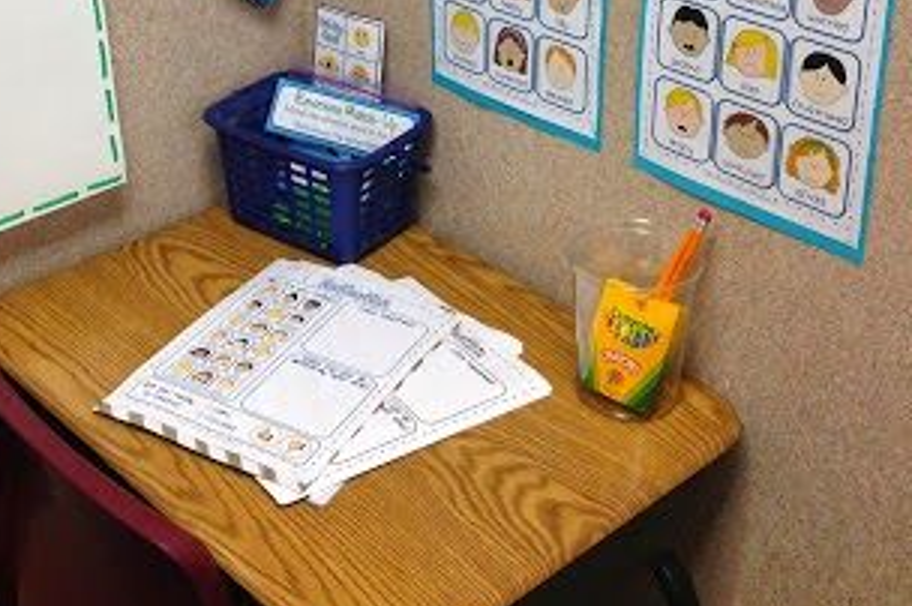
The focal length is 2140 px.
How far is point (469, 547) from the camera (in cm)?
157.3
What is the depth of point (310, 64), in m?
2.077
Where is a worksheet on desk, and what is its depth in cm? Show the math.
Location: (283, 370)
Opposite edges: (109, 415), (451, 310)
Span in pixels = √((451 − 109)² + (415 − 310)²) = 358 px
Physical span ≈ 29.1 cm
Depth = focal length × physical span ÷ span in pixels = 2140 × 29.1 ÷ 358 = 173.9 cm
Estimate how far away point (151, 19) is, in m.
1.936
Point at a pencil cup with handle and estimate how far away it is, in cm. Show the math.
Location: (634, 313)
Opposite edges: (622, 415), (643, 217)
Span in pixels = √((643 − 622)² + (415 − 217)²) = 199 px
Physical span ≈ 15.7 cm
Depth = focal length × physical span ÷ span in pixels = 2140 × 15.7 ÷ 199 = 168.8 cm
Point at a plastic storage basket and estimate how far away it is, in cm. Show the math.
Location: (316, 178)
Opposite edges: (205, 121), (415, 211)
Span in pixels = √((415 − 205)² + (211 − 121)²) = 228 px
Physical span ≈ 20.5 cm
Depth = focal length × physical span ÷ span in pixels = 2140 × 20.5 ÷ 228 = 192.4 cm
